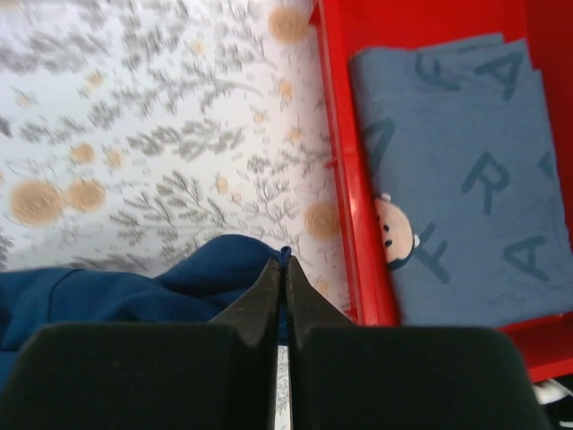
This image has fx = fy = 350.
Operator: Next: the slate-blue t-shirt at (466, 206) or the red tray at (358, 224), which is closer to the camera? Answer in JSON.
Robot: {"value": "red tray"}
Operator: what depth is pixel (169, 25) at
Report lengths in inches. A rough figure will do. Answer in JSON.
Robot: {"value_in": 13}
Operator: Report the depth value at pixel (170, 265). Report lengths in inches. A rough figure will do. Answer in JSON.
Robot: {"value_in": 13}
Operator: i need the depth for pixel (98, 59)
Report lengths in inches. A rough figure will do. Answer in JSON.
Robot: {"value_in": 13}
